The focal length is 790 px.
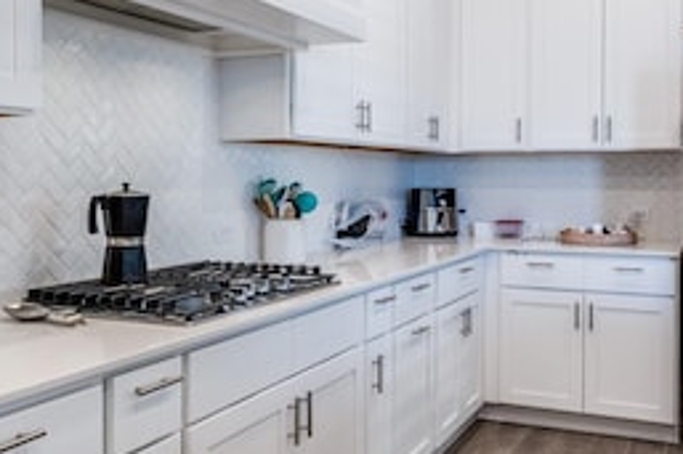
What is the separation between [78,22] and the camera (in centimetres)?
223

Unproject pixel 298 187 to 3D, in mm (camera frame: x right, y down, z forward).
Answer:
(-161, -162, 3159)

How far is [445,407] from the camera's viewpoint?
329 cm

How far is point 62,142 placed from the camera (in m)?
2.20

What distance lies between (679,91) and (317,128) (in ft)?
6.07

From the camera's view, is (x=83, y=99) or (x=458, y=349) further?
(x=458, y=349)

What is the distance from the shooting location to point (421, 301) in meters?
3.00

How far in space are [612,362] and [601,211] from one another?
91 cm

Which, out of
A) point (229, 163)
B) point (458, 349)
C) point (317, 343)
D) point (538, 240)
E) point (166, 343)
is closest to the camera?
point (166, 343)

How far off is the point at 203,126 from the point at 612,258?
194 cm

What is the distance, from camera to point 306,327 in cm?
218

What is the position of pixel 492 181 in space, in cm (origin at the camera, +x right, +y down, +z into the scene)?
(86, -26, 442)

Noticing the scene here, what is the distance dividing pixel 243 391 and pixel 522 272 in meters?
2.15

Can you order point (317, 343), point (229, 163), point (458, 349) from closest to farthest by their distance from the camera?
point (317, 343) → point (229, 163) → point (458, 349)

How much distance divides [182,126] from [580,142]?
208 centimetres

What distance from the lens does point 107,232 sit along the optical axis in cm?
216

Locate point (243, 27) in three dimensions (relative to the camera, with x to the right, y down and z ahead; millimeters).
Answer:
(-288, -599, 2378)

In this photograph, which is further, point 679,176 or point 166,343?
point 679,176

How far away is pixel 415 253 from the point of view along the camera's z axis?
138 inches

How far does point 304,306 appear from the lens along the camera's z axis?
213 centimetres

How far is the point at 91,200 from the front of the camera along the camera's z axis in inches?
88.1

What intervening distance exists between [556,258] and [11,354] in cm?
267

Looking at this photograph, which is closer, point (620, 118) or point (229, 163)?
point (229, 163)
